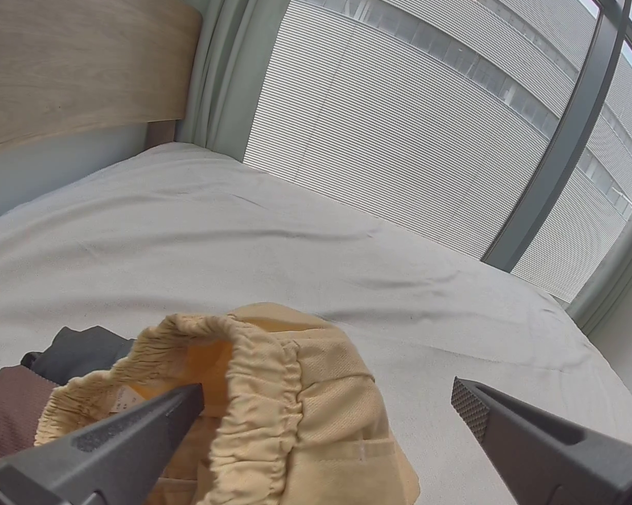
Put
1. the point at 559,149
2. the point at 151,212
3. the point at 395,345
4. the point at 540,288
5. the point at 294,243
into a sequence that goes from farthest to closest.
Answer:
the point at 540,288 → the point at 559,149 → the point at 294,243 → the point at 151,212 → the point at 395,345

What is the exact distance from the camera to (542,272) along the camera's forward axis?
3.999 ft

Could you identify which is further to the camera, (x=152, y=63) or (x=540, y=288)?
(x=540, y=288)

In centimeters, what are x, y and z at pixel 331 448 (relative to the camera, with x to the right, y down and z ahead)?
(0.5, 6.9, 8.1)

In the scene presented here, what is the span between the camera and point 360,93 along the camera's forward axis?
95.8 centimetres

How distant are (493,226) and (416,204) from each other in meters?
0.48

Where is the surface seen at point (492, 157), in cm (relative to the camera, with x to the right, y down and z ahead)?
(82.9, -44.6, 106.5)

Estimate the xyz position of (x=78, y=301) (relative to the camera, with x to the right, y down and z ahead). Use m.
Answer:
(-0.277, 0.057, 0.245)

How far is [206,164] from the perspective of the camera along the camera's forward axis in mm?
780

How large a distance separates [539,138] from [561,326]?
0.90m

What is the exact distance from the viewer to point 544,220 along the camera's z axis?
1061mm

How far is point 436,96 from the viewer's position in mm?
951

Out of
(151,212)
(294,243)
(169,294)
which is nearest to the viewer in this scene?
(169,294)

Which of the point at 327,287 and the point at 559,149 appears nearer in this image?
the point at 327,287

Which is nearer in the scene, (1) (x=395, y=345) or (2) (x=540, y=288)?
(1) (x=395, y=345)

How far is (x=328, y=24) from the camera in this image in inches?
32.77

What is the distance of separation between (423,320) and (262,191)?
0.56 m

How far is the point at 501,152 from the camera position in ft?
3.45

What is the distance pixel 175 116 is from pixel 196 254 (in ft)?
2.27

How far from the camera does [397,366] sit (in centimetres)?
36.6

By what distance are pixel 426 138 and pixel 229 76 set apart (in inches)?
32.12

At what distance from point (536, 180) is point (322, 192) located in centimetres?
109.7

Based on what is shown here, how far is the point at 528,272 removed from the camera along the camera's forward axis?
4.006 feet
